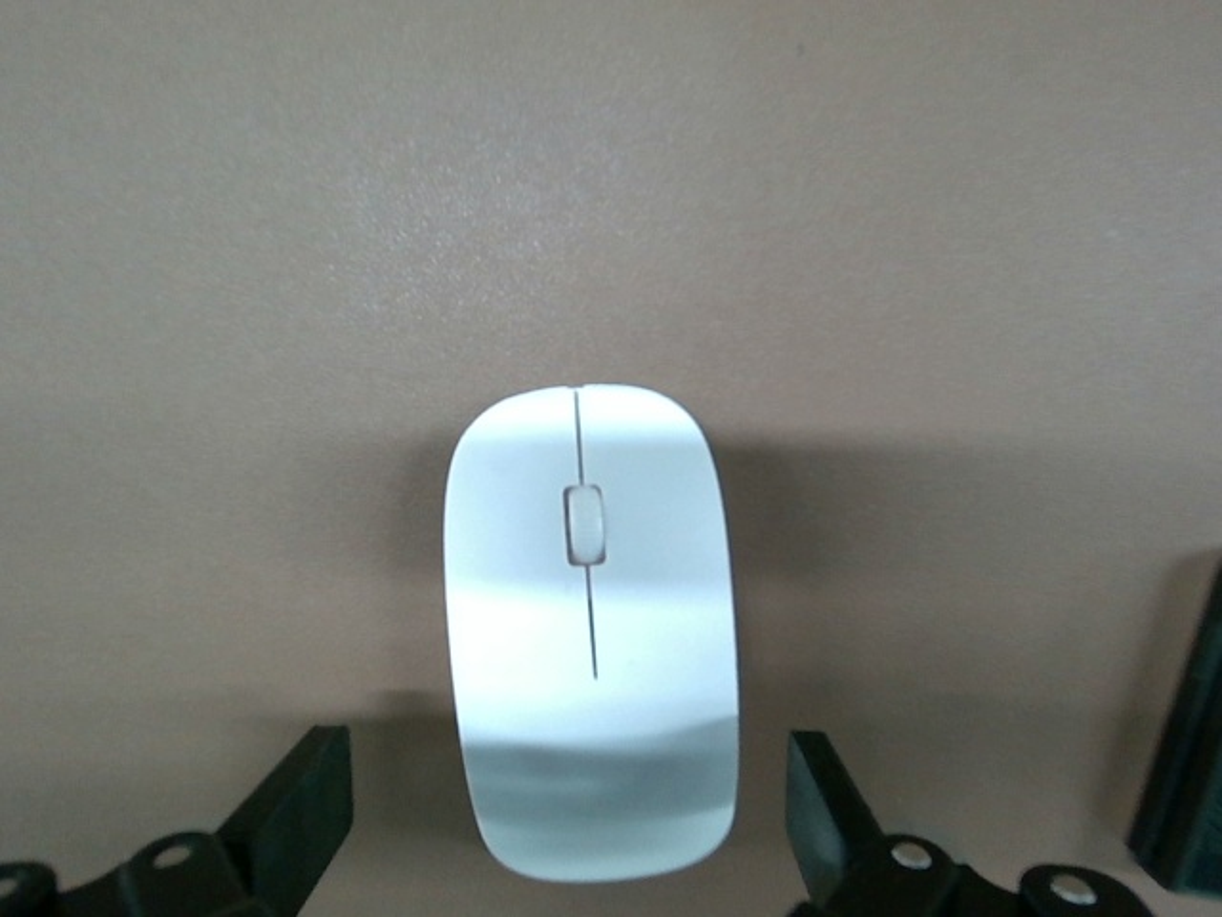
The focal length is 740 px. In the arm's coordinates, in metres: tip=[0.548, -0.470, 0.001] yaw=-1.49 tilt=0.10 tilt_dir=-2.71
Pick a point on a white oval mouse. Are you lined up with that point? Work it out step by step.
White oval mouse: at (592, 671)
Going straight down, the gripper lands at: (570, 746)
Gap right in the image ≈ 0.005 m
Gap up in the image ≈ 0.022 m
Image right, in the arm's axes = (cos(yaw), sin(yaw)) = (cos(-1.49), sin(-1.49)) = (0.081, -0.997)
Image up, in the arm's axes = (-sin(yaw), cos(yaw)) = (0.997, 0.081)
Move = gap right * image right + gap up * image up = 0.005 * (0.081, -0.997) + 0.022 * (0.997, 0.081) = (0.022, -0.003) m
Goal = tip + move = (0.548, -0.470) + (0.022, -0.003) = (0.570, -0.473) m
Length of the move = sqrt(0.022^2 + (-0.003)^2) = 0.022 m
Lined up (within 0.02 m)? 0.022 >= 0.02, so no
